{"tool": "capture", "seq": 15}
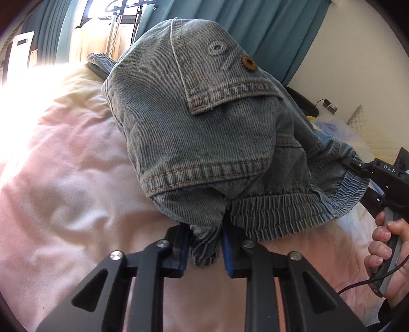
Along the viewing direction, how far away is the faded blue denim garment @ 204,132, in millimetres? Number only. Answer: 86
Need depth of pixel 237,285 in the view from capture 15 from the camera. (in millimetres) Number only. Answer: 109
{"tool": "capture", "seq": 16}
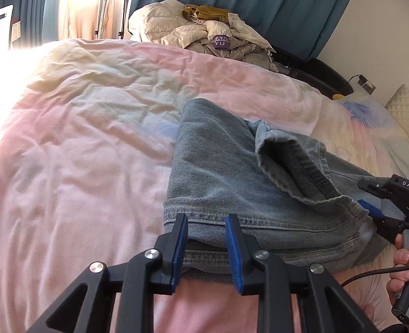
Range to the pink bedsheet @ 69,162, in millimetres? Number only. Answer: 178
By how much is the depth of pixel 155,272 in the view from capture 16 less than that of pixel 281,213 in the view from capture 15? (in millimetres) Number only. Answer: 72
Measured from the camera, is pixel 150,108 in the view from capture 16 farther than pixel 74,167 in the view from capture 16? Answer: Yes
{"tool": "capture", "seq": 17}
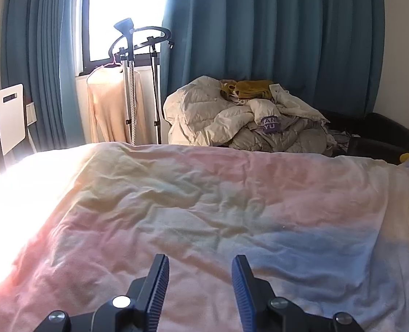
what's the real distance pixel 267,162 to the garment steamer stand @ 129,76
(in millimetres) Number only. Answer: 969
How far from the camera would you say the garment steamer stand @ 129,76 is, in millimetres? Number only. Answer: 1140
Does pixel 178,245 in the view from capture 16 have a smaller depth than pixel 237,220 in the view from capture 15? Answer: Yes
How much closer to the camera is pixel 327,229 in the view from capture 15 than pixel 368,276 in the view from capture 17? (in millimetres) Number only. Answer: 56
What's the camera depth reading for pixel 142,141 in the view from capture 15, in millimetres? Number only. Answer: 84
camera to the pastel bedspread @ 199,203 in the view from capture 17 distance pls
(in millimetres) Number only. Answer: 411
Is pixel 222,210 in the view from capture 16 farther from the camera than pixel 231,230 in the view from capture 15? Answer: Yes
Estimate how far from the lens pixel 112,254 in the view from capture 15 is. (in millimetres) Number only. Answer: 67
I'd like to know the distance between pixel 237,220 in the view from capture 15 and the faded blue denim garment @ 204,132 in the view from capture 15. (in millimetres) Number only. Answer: 81
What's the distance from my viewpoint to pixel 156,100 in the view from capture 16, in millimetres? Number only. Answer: 302
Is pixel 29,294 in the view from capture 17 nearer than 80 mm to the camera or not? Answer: No
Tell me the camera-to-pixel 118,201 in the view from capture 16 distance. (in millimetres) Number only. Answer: 173
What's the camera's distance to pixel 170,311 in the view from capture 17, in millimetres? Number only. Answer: 217
